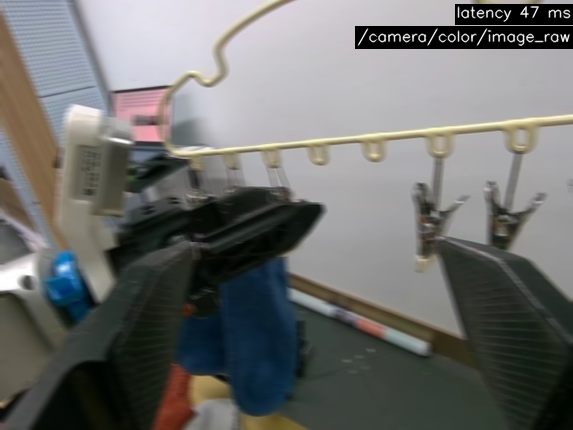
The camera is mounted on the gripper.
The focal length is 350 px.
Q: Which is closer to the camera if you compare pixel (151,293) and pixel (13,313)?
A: It's pixel (151,293).
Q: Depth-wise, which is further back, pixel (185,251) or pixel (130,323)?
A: pixel (185,251)
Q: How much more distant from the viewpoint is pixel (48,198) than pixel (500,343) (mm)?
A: 383 millimeters.
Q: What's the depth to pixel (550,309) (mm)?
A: It's about 64 millimeters away.
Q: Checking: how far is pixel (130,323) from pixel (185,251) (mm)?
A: It comes to 34 millimeters.
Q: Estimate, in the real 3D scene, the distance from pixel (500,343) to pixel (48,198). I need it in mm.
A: That's roughly 528 millimeters.
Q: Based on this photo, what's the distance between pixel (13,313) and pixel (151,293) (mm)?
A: Best guess: 124 millimeters.
